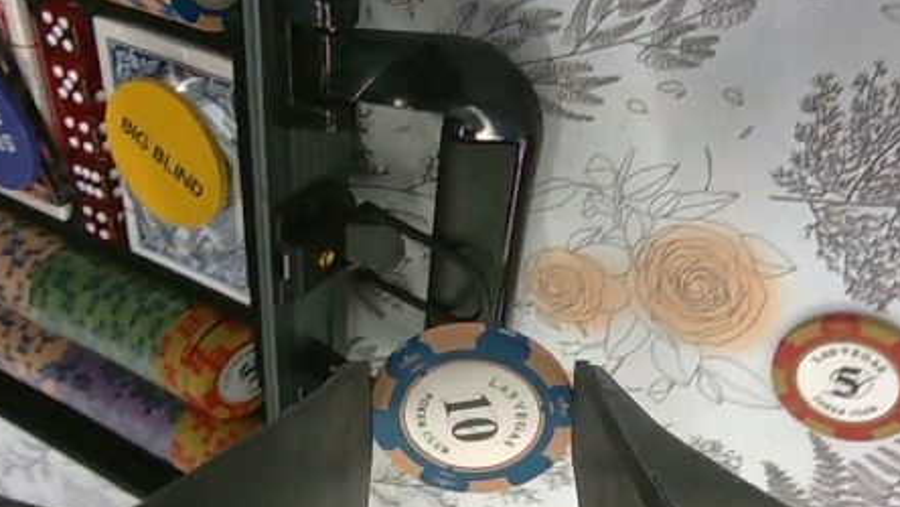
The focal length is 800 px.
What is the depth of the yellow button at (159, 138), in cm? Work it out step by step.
Physical size ≈ 4.7 cm
Edges: (130, 81), (202, 224)
Size in the image = √((202 − 130)² + (224 − 81)²) = 160 px
Depth = focal length × physical size ÷ size in the image = 800 × 4.7 ÷ 160 = 23.5 cm
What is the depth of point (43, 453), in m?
0.502
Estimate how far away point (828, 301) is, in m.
0.209
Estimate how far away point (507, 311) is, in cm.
25.2
